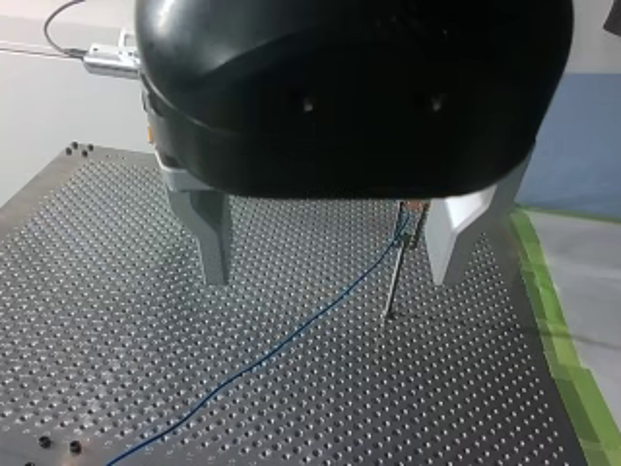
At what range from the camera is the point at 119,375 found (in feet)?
2.06

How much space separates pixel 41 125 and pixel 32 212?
32.47 inches

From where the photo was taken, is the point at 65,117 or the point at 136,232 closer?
the point at 136,232

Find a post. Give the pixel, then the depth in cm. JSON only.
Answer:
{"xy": [392, 284], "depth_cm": 75.4}

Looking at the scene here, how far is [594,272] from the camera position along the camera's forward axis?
3.078 feet

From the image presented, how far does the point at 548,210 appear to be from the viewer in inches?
44.19

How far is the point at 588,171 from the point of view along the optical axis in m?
1.24

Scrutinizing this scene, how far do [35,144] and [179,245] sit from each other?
100.7 centimetres

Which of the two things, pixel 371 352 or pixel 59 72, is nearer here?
pixel 371 352

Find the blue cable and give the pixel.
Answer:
(276, 350)

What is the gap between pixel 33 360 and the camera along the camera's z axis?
0.63m

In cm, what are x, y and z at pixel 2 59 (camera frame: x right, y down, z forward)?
(-80.0, -45.2, 152.4)

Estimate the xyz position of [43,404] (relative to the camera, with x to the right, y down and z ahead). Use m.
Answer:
(-0.269, 0.173, 0.581)

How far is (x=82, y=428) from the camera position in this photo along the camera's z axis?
563 millimetres

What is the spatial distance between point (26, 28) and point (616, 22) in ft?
5.08

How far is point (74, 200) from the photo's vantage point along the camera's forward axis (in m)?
0.93

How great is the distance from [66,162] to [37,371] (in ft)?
1.74

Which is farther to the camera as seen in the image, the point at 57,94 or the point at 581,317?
the point at 57,94

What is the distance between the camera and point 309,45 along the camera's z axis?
0.260ft
